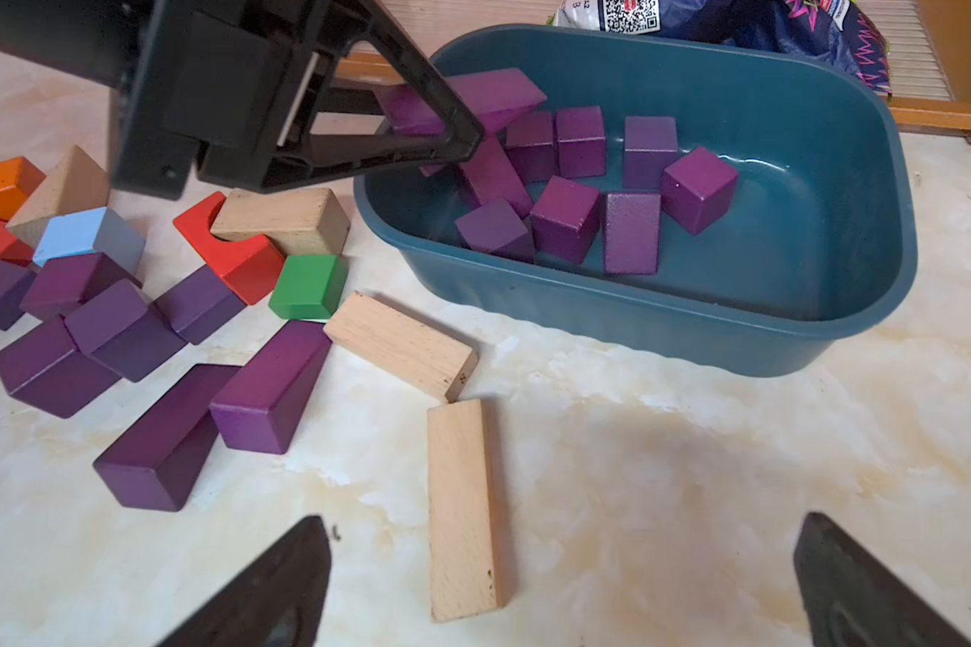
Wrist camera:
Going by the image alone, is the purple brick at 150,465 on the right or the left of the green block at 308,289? Left.
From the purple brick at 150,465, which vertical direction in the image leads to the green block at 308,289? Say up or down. Up.
